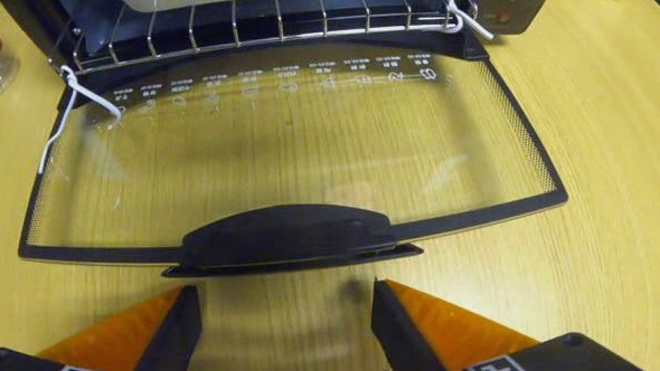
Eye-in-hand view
Prompt: What's the camera's distance to the point at (340,17)?
Response: about 18.4 cm

Prompt: Depth estimate for the point at (282,362), please.
Response: about 16.3 cm

Prompt: Find the distance between the point at (487,58) and the camera.
Response: about 23.3 cm

Prompt: What is the depth value of the point at (139,106)?
Response: about 21.1 cm

Prompt: Need depth of the point at (516,239) from the camera.
Response: about 19.0 cm

Prompt: Range to the point at (77,46)?
Response: about 17.4 cm

